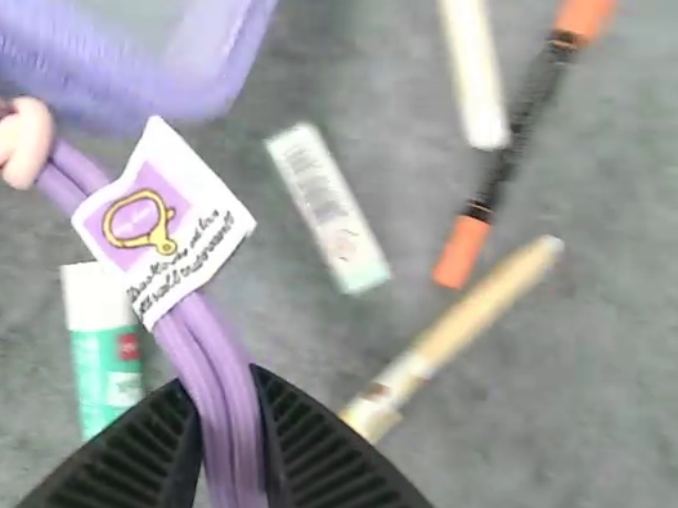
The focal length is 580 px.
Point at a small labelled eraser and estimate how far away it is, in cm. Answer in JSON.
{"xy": [324, 206], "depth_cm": 19.1}
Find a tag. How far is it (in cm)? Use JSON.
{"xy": [161, 225], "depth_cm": 11.1}
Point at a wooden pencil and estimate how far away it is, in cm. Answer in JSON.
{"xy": [459, 323], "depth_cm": 21.0}
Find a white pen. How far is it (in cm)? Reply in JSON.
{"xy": [471, 52], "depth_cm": 20.5}
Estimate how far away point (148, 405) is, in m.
0.11
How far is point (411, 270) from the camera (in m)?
0.21
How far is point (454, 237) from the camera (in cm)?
21.1
